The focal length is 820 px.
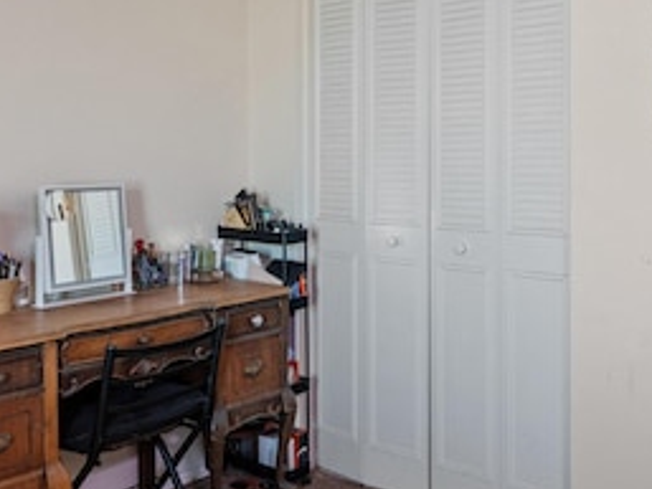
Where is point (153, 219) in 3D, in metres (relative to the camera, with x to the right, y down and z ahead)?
(-0.64, -0.10, 3.33)

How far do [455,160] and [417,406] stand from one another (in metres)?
0.95

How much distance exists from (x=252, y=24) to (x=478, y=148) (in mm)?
1271

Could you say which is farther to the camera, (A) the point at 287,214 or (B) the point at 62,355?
(A) the point at 287,214

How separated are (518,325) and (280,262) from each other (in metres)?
1.03

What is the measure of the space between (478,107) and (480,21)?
30 cm

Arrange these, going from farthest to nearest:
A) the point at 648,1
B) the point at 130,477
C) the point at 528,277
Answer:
the point at 130,477, the point at 528,277, the point at 648,1

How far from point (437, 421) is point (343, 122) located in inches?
48.2

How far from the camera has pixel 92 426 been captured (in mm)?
2621

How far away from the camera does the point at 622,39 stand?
2.31m

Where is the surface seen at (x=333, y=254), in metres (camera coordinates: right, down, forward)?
(0.05, 0.04, 3.39)

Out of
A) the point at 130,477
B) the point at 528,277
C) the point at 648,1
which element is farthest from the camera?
the point at 130,477

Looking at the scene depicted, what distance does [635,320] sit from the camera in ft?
7.65

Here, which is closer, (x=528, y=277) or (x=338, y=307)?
(x=528, y=277)

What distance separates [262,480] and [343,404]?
425 millimetres

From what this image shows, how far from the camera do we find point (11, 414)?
239cm

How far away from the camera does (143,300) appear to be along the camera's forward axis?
9.56ft

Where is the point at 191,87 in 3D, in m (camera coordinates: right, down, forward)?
(-0.52, -0.64, 3.42)

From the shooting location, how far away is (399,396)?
3.18m

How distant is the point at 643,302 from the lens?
2.31 meters

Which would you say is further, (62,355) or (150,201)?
(150,201)

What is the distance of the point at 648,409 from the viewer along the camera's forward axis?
2.32 metres

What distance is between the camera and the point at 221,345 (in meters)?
2.88
